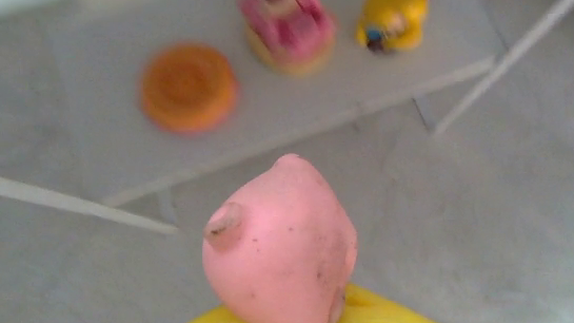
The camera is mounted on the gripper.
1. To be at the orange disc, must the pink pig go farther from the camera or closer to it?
farther
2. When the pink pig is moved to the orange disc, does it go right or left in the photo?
left
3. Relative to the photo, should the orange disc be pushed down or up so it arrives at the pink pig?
down
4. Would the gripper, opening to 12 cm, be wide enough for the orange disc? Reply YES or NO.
YES
